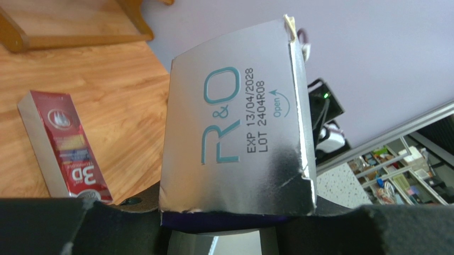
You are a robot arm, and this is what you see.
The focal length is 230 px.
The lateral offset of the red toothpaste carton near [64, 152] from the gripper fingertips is 23.5 cm left.
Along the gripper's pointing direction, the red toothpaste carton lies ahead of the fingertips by 9.8 cm.
